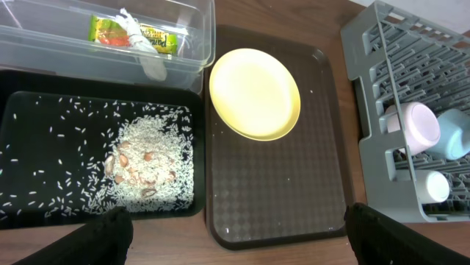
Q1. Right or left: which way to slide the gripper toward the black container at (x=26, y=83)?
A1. Left, judging by the image.

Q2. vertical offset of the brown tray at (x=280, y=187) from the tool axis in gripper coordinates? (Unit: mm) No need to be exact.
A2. Move the gripper 202 mm down.

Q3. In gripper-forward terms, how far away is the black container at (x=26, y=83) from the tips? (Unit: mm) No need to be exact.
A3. The black container at (x=26, y=83): 236 mm.

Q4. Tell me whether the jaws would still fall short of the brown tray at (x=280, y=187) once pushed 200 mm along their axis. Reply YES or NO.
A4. YES

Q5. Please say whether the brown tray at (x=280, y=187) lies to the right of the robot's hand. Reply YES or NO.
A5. YES

